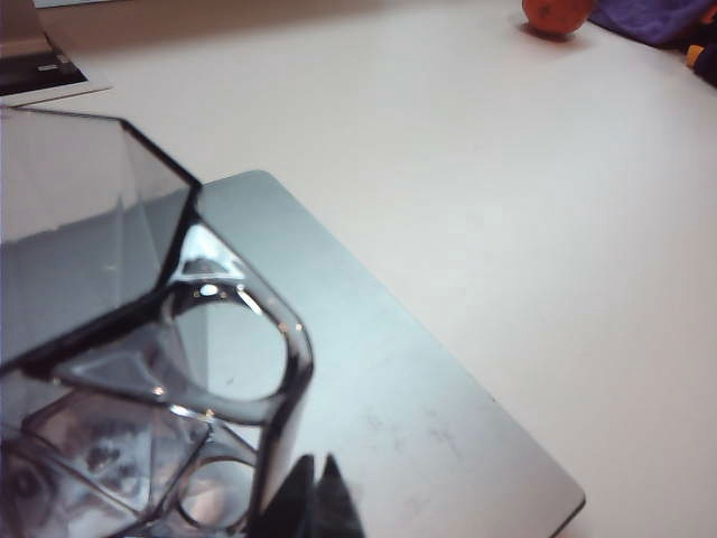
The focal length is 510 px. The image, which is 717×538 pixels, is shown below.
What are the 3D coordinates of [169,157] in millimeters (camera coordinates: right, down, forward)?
(-120, -68, 310)

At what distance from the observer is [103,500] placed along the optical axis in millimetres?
158

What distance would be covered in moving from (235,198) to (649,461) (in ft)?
0.755

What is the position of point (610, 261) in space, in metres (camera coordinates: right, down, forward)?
(0.148, -0.005, 0.312)

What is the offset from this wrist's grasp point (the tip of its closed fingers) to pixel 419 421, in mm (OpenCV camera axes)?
(29, 20, 99)

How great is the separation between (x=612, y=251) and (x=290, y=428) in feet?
0.773

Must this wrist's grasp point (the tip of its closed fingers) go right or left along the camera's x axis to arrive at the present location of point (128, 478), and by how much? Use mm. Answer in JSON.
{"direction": "left", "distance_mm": 68}

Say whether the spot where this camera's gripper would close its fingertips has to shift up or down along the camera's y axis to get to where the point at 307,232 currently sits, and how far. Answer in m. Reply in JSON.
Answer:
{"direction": "up", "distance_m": 0.057}

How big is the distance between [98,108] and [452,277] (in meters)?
0.264

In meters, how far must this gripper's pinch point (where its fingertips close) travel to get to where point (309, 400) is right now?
0.100

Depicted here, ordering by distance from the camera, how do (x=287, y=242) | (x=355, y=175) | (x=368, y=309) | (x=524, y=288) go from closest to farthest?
(x=368, y=309) < (x=287, y=242) < (x=524, y=288) < (x=355, y=175)

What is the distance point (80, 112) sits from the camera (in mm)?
335

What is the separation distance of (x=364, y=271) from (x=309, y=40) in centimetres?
31.9

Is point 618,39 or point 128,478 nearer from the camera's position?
point 128,478

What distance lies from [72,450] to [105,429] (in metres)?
0.011

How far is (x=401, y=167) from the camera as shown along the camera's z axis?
350 millimetres

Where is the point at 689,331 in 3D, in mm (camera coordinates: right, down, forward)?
(176, 33, 279)

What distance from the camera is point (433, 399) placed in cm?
20.2

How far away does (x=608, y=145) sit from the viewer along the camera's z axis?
1.372 feet

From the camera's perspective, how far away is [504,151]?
0.386 meters

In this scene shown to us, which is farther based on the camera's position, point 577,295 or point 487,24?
point 487,24

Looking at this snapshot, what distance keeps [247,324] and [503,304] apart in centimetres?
13.7

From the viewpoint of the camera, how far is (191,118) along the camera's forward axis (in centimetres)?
35.4

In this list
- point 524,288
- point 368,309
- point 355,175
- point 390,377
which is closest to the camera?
point 390,377

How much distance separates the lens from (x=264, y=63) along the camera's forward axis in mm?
430

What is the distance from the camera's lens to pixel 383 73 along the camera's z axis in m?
0.451

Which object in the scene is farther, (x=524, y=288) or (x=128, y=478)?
(x=524, y=288)
